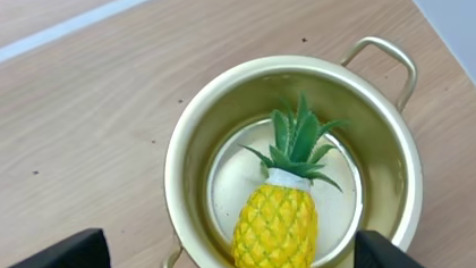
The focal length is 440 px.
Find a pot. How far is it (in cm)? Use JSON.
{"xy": [212, 174], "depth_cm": 33.6}
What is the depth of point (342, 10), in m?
0.404
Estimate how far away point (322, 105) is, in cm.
32.6
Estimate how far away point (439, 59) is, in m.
0.398
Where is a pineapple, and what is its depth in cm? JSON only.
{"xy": [277, 227], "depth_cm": 27.8}
